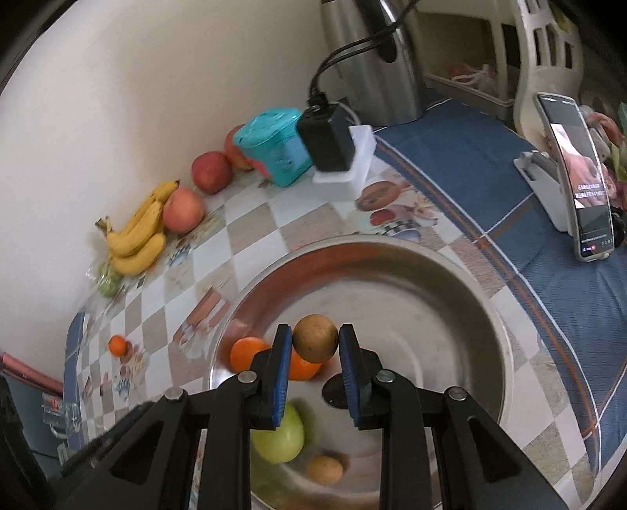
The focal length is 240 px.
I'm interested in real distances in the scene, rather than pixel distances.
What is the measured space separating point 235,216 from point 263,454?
0.292m

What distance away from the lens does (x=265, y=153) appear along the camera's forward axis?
263 mm

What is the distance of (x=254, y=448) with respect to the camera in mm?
159

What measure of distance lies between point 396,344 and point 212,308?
20.1 centimetres

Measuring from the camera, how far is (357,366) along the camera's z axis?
3.41 inches

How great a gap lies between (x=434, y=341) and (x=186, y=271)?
0.316m

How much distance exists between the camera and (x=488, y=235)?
176mm

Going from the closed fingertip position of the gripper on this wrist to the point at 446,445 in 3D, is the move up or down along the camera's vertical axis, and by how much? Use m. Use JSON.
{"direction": "down", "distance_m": 0.018}

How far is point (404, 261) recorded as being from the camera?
0.576 feet

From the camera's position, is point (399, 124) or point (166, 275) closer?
point (399, 124)

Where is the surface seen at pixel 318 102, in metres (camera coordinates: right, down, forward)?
(0.006, -0.151, 0.180)

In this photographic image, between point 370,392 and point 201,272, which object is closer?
point 370,392

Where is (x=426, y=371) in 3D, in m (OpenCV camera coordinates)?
(0.085, 0.075, 0.152)

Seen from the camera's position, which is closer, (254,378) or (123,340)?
(254,378)

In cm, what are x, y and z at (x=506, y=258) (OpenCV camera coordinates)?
(17.1, -1.0, 16.0)

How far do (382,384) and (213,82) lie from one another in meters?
0.481

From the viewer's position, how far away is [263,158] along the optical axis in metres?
0.270

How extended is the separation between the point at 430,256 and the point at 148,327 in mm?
373

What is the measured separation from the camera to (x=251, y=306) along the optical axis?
0.209 m

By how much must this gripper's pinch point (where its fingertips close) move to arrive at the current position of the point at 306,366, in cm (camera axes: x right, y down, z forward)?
(-0.5, 3.3, 3.3)

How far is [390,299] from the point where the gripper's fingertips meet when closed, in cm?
8.6

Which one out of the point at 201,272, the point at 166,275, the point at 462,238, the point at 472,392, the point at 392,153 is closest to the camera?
the point at 472,392

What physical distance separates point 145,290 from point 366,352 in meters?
0.392

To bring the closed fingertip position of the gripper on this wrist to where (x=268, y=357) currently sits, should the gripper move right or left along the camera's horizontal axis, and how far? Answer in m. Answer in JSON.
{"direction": "left", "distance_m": 0.020}

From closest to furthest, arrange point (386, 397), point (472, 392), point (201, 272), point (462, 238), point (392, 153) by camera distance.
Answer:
point (386, 397) < point (472, 392) < point (462, 238) < point (392, 153) < point (201, 272)

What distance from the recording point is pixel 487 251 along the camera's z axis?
0.560 ft

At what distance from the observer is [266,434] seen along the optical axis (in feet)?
0.459
